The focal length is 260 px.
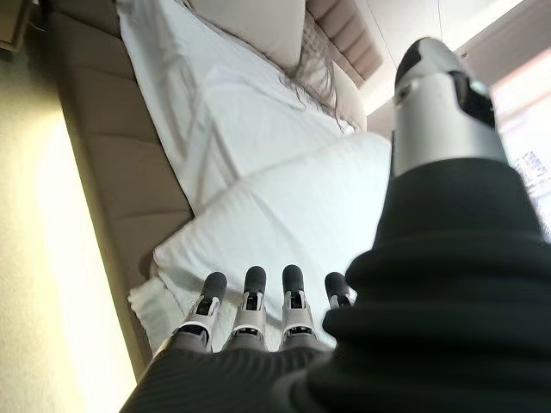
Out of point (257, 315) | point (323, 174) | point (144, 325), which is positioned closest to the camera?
point (257, 315)

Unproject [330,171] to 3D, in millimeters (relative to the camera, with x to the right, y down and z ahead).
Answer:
(151, -93, 641)

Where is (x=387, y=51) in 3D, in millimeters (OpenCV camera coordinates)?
(932, -1235, 2057)

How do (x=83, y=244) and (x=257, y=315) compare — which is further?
(x=83, y=244)

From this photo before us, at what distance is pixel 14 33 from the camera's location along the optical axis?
667mm

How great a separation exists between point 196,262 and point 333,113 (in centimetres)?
131.2

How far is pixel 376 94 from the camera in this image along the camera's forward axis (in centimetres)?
259.3

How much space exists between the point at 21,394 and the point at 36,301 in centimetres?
14.7

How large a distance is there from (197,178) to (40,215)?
12.75 inches

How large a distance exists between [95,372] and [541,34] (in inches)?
134.85

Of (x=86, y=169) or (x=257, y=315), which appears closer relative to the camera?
(x=257, y=315)

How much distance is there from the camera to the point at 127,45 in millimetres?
748

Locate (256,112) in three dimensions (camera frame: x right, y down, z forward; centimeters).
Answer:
(-3.2, -28.2, 76.0)

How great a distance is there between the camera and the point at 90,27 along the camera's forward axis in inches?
27.61

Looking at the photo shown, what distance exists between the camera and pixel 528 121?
239.0 centimetres

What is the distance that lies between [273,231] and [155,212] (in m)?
0.271

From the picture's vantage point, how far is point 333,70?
1.409 m

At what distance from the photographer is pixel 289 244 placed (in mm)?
445

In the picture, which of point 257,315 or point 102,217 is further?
point 102,217

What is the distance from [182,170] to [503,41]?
3.010 metres

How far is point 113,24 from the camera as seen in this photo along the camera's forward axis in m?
0.736

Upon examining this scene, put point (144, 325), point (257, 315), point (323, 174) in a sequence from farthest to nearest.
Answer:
point (323, 174), point (144, 325), point (257, 315)

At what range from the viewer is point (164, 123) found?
0.664 meters
